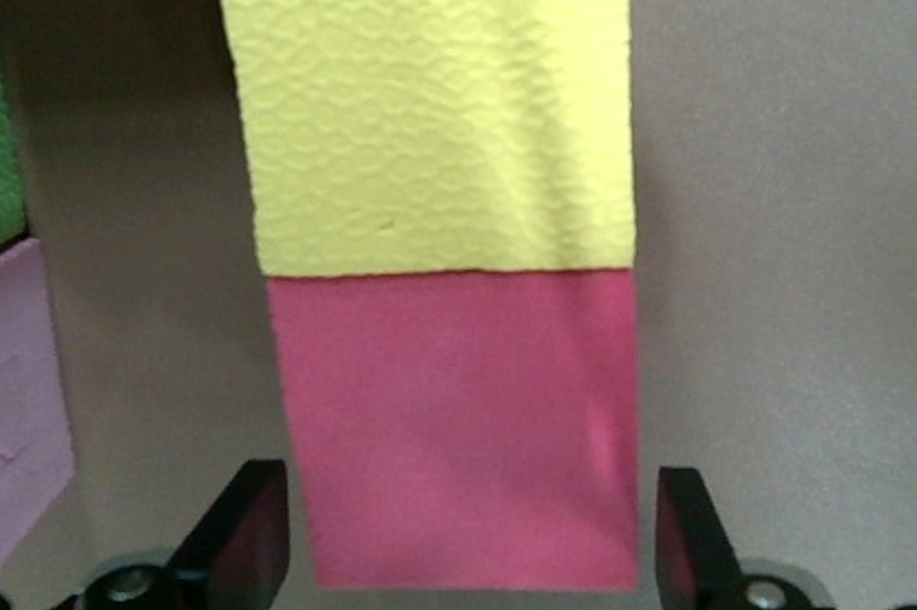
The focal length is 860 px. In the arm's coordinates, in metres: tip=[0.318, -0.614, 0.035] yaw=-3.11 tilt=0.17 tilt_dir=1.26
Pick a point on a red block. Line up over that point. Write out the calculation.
Red block: at (458, 427)
Where the gripper would land: (472, 527)
Error right in the image: about 0.001 m
Error up in the image: about 0.029 m
Image right, in the arm's axes = (cos(yaw), sin(yaw)) = (cos(-3.11), sin(-3.11)) = (-1.000, -0.032)
Image up, in the arm's axes = (-sin(yaw), cos(yaw)) = (0.032, -1.000)
Move = error right * image right + error up * image up = 0.001 * (-1.000, -0.032) + 0.029 * (0.032, -1.000) = (0.000, -0.029) m
Goal = tip + move = (0.318, -0.614) + (0.000, -0.029) = (0.318, -0.643) m
Length of the move = sqrt(0.000^2 + (-0.029)^2) = 0.029 m
Lined up before the move (within 0.02 m)? 0.029 >= 0.02, so no
